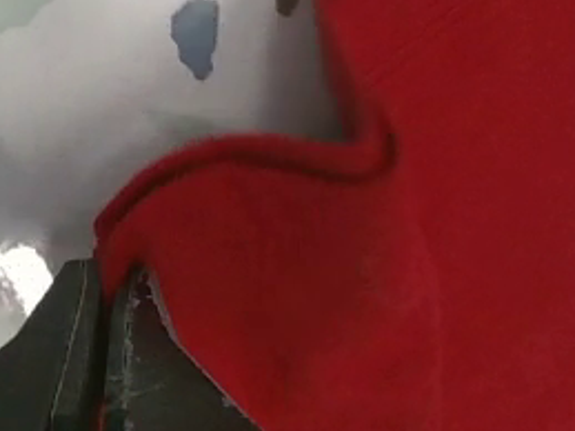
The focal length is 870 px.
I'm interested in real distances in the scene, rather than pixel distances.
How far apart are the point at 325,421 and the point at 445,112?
65 millimetres

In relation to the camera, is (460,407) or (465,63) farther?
(460,407)

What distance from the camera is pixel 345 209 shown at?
16.7cm

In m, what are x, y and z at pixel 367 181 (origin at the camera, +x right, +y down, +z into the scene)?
(0.015, -0.007, 0.169)

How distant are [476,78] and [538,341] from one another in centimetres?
6.2

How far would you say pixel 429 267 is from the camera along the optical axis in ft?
0.589

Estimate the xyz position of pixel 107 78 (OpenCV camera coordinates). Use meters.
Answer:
(-0.032, -0.024, 0.152)

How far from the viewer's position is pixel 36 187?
0.508 ft

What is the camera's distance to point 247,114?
16.4cm

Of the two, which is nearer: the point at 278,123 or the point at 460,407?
the point at 278,123

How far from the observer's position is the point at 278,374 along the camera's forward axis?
0.167 meters

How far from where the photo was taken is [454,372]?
19.5 cm

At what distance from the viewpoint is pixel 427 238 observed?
183 mm

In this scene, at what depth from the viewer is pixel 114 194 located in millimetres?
161

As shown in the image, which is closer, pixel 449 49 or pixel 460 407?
pixel 449 49

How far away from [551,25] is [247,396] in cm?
9.3

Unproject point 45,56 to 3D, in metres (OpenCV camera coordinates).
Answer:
(-0.042, -0.028, 0.146)

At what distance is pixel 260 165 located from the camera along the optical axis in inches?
6.36

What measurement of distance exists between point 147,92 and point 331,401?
0.069m

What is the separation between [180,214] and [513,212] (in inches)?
2.88

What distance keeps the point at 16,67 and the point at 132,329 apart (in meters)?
0.060
